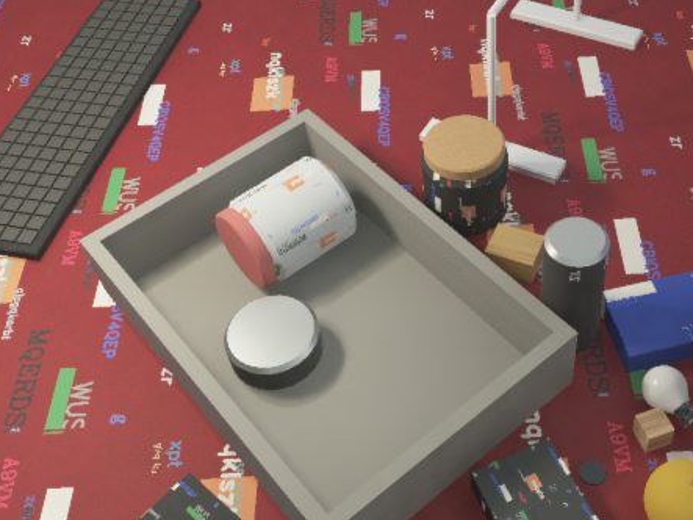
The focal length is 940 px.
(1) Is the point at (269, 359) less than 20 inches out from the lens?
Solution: Nope
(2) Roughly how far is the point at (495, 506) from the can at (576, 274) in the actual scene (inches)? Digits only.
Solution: 7.5
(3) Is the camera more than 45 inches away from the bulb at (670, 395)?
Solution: Nope
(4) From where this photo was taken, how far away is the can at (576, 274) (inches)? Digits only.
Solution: 29.1
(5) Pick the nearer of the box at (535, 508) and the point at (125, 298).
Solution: box at (535, 508)
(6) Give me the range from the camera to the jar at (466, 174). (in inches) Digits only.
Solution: 34.0
